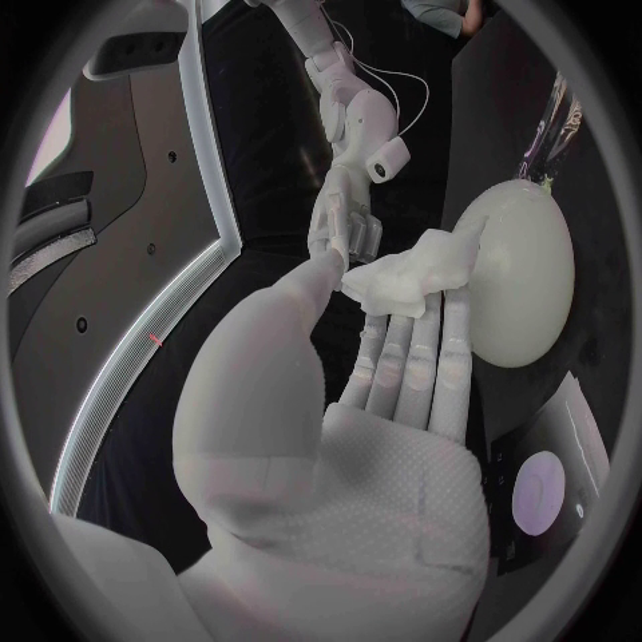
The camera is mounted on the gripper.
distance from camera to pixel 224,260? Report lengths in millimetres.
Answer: 1462 millimetres.
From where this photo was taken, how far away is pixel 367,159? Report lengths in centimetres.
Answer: 19.9 centimetres.
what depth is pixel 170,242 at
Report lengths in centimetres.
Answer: 98.6 centimetres.
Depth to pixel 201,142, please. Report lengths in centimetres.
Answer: 96.9 centimetres.
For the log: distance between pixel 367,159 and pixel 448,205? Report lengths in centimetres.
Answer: 51.4 centimetres.
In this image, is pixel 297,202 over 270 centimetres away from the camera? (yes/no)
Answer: No.
